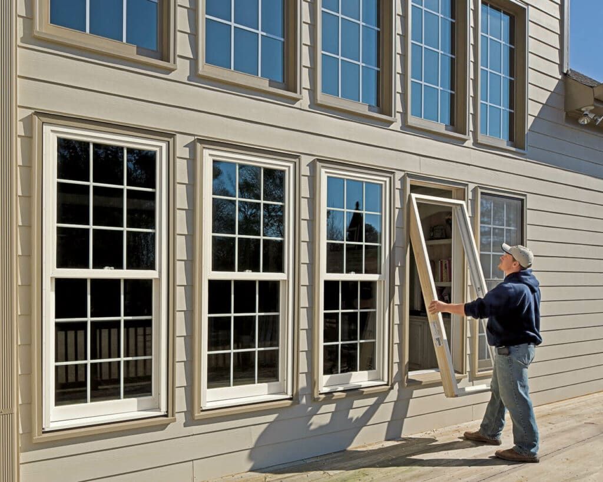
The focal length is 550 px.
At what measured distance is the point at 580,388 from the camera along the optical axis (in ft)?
23.0

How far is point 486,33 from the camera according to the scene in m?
6.12

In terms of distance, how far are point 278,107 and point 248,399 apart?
2.30m

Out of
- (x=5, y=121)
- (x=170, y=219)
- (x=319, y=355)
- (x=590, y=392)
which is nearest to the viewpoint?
(x=5, y=121)

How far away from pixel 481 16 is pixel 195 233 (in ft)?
14.0

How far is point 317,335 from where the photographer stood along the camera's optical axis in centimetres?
457

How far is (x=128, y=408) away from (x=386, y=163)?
301 cm

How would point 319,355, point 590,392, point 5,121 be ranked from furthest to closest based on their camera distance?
1. point 590,392
2. point 319,355
3. point 5,121

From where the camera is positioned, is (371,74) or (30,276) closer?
(30,276)

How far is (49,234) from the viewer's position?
338 cm

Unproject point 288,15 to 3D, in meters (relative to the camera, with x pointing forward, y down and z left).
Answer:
(4.53, -1.85, 0.10)

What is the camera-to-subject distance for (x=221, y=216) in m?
4.13

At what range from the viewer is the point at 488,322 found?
4.71 m

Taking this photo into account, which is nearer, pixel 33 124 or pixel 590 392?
pixel 33 124

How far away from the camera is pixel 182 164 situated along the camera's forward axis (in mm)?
3916

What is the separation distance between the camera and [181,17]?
3.92 metres

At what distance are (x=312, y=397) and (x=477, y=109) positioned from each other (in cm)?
350

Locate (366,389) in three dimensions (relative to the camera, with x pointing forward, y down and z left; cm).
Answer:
(484, 131, -57)

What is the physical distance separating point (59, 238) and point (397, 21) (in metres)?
3.63

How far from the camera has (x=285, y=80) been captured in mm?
4539

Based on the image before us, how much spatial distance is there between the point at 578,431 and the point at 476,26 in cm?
428

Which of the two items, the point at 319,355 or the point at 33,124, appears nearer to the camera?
the point at 33,124

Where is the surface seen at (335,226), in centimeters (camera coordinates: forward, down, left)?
(480, -12, -30)
